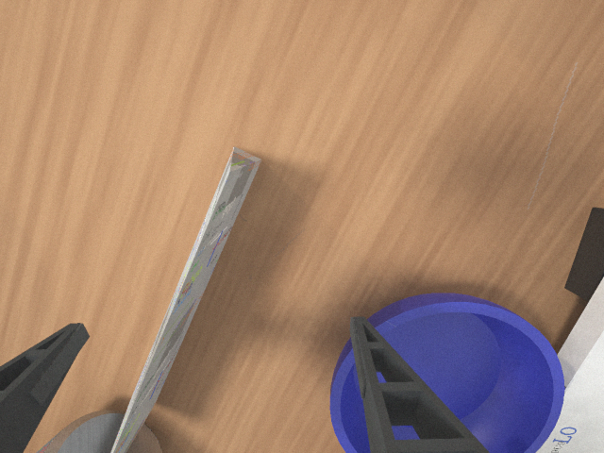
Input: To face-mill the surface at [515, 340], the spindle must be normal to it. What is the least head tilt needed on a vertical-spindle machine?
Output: Around 65°
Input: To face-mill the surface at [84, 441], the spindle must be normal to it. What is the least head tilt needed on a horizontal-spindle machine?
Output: Around 0°
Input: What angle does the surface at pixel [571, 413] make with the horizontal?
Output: Around 10°
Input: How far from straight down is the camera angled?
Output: Around 15°
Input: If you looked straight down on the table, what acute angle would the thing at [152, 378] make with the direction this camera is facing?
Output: Around 21°
